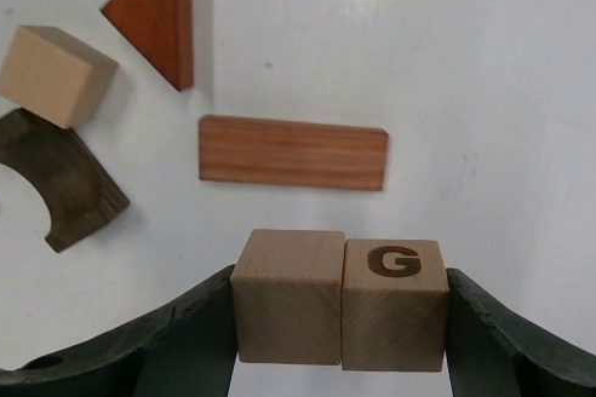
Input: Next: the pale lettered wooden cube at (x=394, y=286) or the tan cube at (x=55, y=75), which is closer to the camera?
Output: The pale lettered wooden cube
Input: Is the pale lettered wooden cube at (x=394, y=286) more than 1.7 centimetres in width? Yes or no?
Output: Yes
